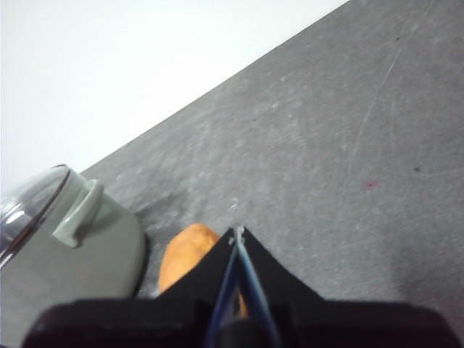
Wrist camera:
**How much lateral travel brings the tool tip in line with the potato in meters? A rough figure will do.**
Roughly 0.04 m left for the potato.

